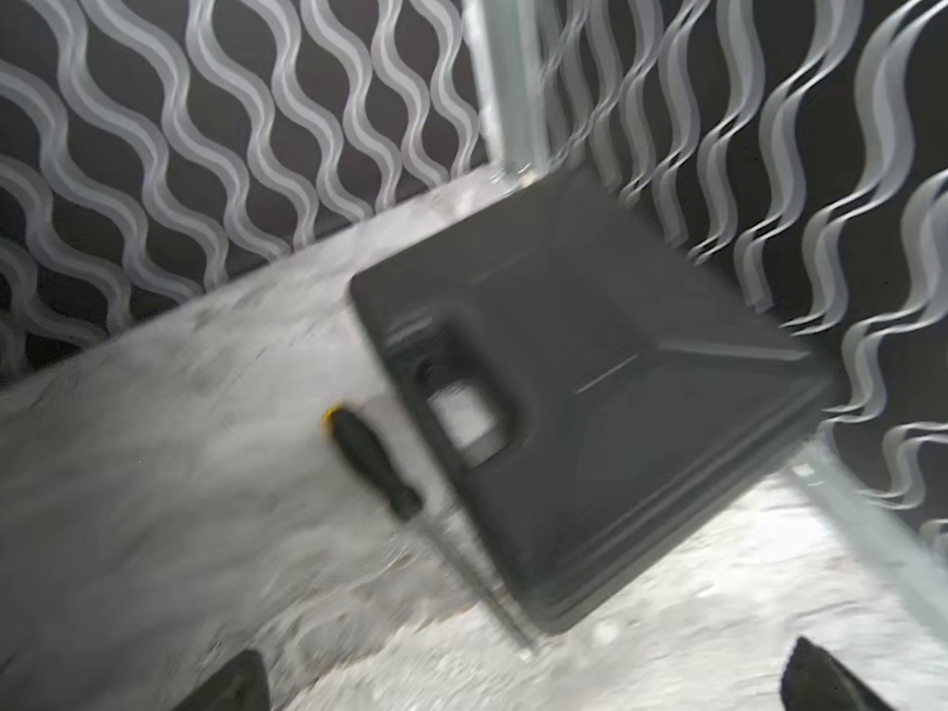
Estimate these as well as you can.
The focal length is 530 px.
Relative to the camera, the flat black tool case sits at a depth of 26.8 centimeters.
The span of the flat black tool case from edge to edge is 18.8 centimeters.
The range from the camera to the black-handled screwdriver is 31.5 centimeters.
